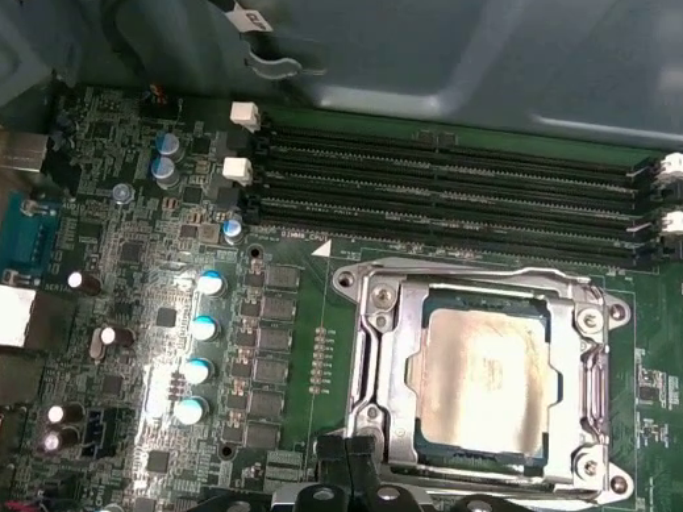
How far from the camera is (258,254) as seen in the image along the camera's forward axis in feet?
0.588

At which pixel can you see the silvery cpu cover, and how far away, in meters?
(583, 333), 0.176 meters

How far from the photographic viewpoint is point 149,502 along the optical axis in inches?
6.26

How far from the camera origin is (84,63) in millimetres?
174

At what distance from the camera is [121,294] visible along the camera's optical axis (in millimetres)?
173

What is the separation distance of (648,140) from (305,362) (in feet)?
0.481

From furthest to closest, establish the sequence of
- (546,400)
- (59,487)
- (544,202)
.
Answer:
(544,202)
(546,400)
(59,487)

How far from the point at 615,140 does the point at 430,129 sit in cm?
6.8

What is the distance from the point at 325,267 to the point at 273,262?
1.8cm

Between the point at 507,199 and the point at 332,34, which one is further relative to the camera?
the point at 507,199

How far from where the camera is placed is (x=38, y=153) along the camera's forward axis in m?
0.156

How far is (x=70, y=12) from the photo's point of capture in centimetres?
14.1

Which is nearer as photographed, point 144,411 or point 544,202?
point 144,411

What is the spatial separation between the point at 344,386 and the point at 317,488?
0.058 meters

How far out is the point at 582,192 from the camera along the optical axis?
191 mm

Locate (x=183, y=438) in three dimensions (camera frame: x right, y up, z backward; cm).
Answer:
(-5.1, -5.9, -16.5)

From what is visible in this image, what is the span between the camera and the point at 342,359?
17.4 cm

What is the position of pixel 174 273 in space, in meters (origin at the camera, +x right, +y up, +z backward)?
(-0.057, -0.006, -0.176)

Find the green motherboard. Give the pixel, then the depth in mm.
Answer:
(144, 267), 175 mm
